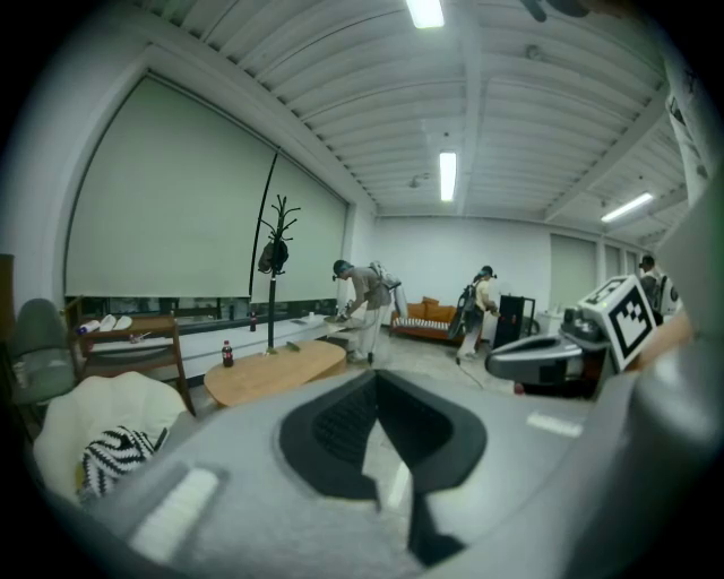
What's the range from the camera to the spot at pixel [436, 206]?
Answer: About 3438 millimeters from the camera.
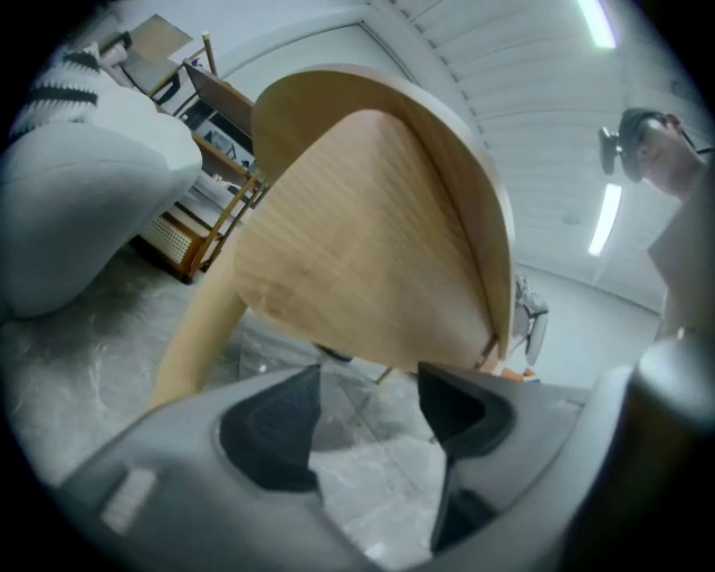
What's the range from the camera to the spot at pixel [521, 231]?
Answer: About 2377 millimeters from the camera.
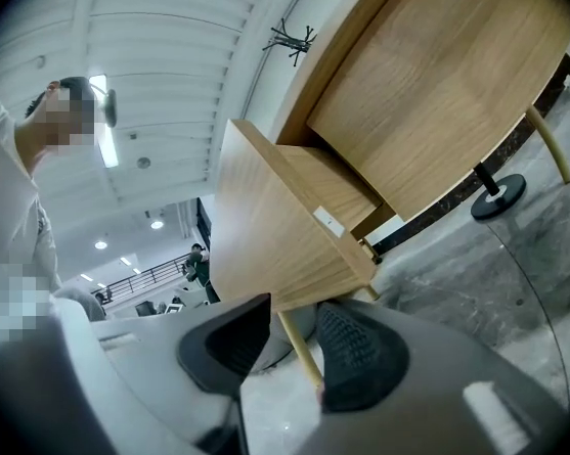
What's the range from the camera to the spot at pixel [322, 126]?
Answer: About 111 millimeters from the camera.
